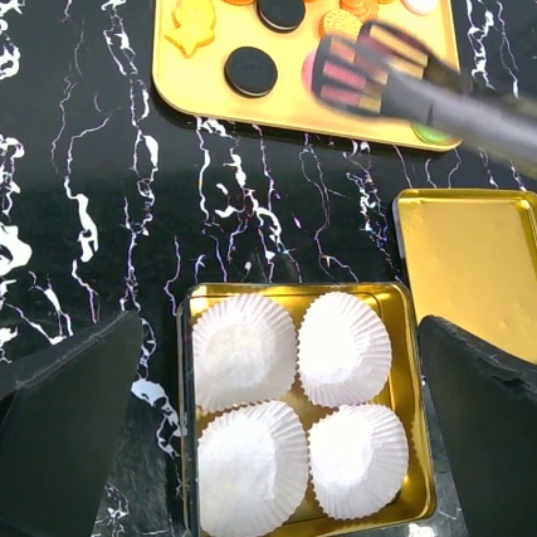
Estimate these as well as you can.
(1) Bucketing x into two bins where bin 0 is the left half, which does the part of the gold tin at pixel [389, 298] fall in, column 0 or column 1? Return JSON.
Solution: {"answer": "column 1"}
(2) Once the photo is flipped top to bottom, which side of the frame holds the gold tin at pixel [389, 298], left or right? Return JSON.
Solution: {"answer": "right"}
